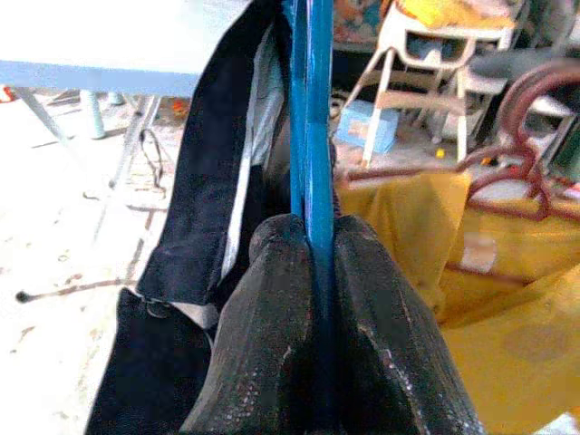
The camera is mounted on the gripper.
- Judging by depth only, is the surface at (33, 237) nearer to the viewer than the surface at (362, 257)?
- no
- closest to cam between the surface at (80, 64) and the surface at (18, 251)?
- the surface at (80, 64)
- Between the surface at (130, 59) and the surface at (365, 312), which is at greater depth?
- the surface at (130, 59)
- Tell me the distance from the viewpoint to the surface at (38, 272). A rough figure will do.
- 111 cm
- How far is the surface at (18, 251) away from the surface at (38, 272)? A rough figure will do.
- 13 cm
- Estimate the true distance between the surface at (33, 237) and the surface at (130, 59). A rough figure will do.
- 92 cm
